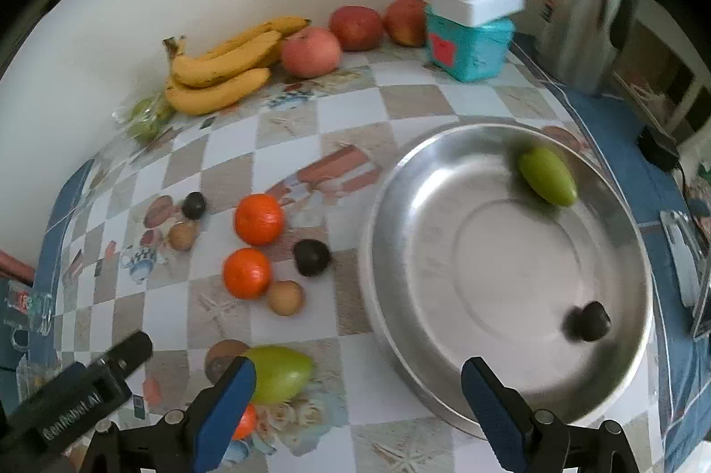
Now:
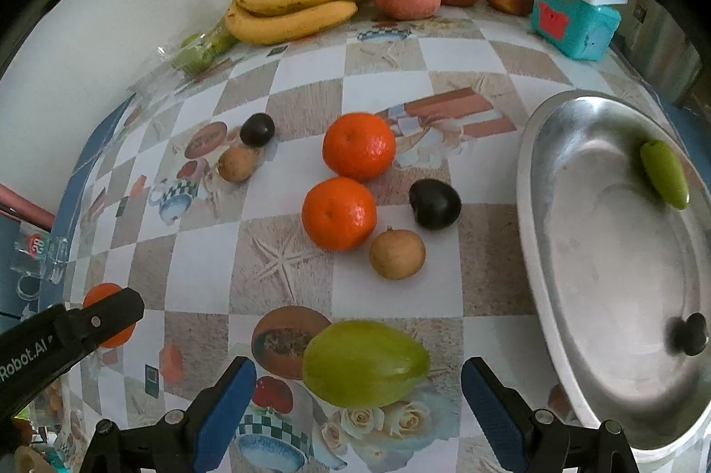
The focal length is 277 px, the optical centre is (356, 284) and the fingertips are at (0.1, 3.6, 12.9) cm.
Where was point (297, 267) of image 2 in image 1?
[228, 312]
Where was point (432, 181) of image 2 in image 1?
[306, 241]
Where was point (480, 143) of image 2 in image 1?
[354, 196]
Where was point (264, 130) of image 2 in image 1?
[198, 207]
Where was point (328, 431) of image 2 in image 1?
[260, 426]
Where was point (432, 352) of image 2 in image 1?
[319, 363]
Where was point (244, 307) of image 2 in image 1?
[197, 343]
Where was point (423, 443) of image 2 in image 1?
[324, 430]
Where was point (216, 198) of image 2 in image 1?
[170, 262]
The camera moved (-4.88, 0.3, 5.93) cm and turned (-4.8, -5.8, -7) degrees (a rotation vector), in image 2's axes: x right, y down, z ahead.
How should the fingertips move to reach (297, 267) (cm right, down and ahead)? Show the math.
Match in image 1: (228, 312)
Lens distortion: too large to triangulate
Estimated depth ≈ 15.3 cm
Right of the camera = (x - centre x) * depth / focal length = (297 - 356) * 15.3 / 277 = -3.3 cm
Down from the camera = (y - centre y) * depth / focal length = (267 - 284) * 15.3 / 277 = -0.9 cm
From the fingertips = (right, down, depth) - fingertips = (-3.3, -0.9, 15.3) - (0.1, 3.6, 12.9) = (-3.4, -4.5, 2.4) cm
Between the fingers? no
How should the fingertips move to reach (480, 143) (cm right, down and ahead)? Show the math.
Match in image 1: (354, 196)
Lens distortion: too large to triangulate
Estimated depth ≈ 14.3 cm
Right of the camera ≈ 7.7 cm
Down from the camera ≈ -8.8 cm
From the fingertips = (right, down, depth) - fingertips = (7.7, -8.8, 14.3) - (0.1, 3.6, 12.9) = (7.6, -12.4, 1.4) cm
Between the fingers? no
